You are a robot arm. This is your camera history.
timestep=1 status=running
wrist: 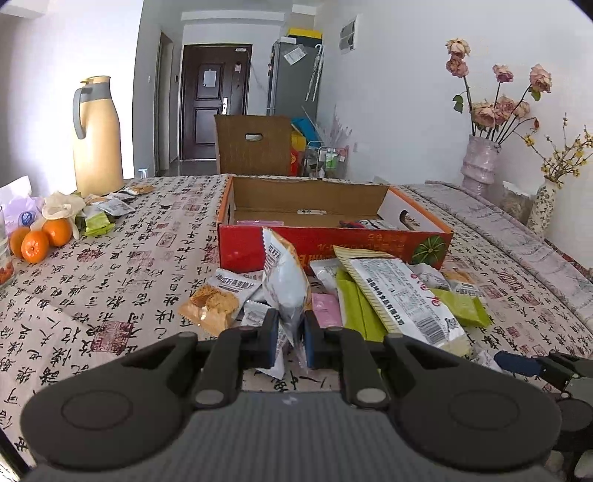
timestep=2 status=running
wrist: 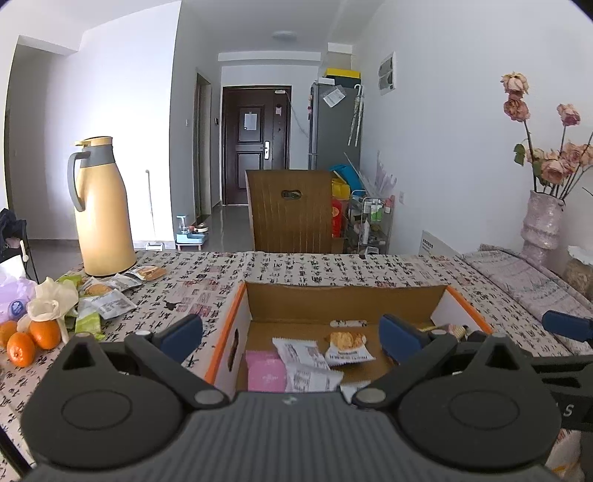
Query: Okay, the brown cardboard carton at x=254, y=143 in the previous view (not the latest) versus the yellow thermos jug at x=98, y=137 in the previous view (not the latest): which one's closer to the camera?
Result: Should be the yellow thermos jug.
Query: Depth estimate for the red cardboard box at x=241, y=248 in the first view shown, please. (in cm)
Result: That's 32.0 centimeters.
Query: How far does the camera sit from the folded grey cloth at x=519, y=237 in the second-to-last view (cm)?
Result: Around 54.8 centimeters.
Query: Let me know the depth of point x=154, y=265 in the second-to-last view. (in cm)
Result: Maybe 34.0 centimeters.
